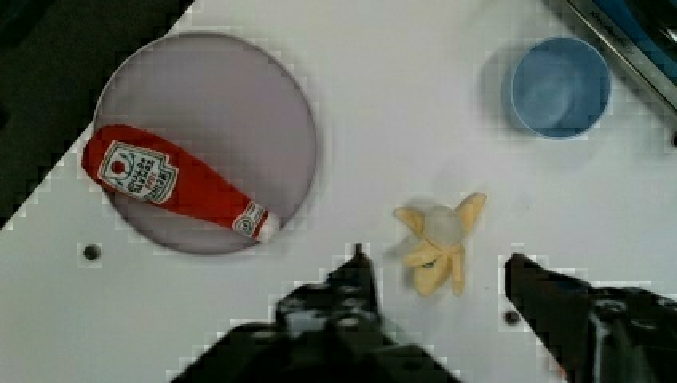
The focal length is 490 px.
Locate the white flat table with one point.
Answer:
[415, 120]

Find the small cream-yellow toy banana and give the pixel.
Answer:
(438, 243)

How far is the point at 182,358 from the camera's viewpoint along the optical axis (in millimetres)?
571
